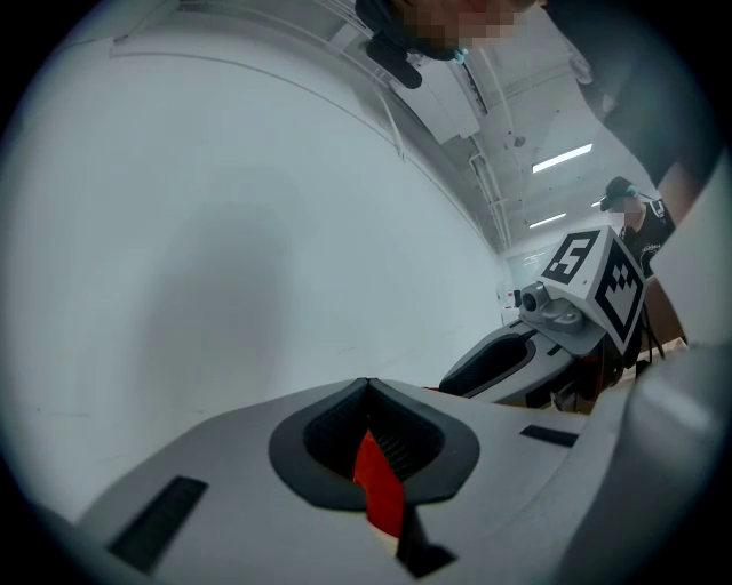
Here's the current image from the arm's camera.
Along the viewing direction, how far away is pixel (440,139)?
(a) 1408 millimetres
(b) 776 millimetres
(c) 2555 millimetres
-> a
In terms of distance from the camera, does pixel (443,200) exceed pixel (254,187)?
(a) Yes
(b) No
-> a
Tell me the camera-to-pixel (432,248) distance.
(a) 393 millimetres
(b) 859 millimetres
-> b
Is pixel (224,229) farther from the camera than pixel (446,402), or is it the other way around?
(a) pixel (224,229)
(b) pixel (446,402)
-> a
